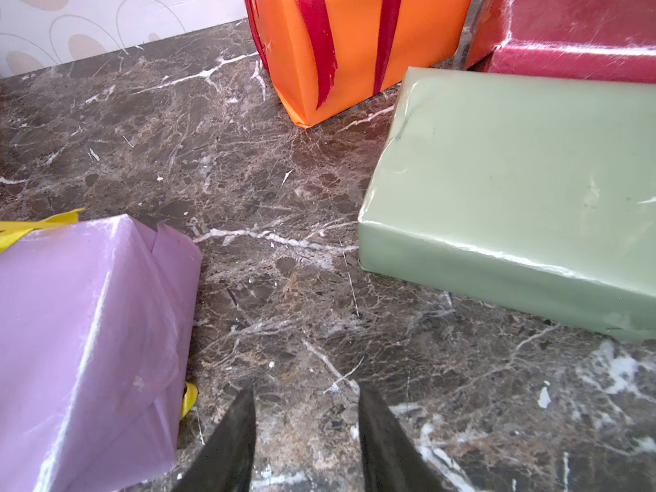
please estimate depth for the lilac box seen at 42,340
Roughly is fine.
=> 12 centimeters
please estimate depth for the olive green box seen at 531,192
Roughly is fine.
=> 16 centimeters
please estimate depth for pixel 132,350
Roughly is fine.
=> 14 centimeters
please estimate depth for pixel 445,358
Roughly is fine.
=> 19 centimeters
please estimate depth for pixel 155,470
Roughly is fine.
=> 15 centimeters
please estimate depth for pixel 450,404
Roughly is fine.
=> 18 centimeters
